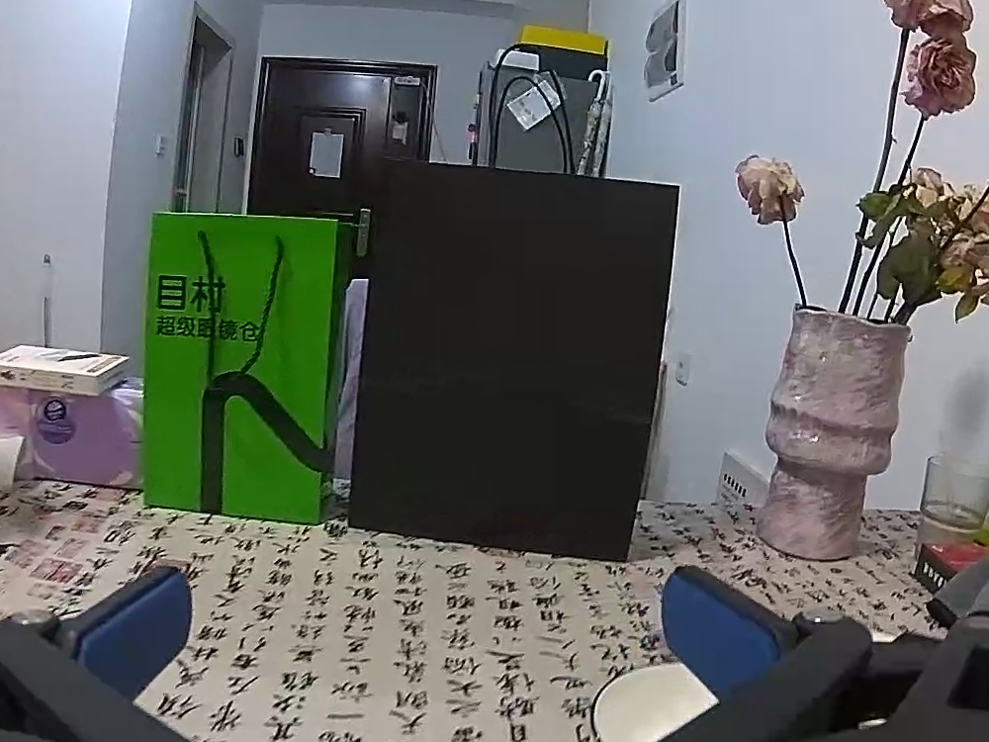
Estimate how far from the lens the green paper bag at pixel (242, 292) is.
64.8 centimeters
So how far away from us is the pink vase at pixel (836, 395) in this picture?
63.9 centimeters
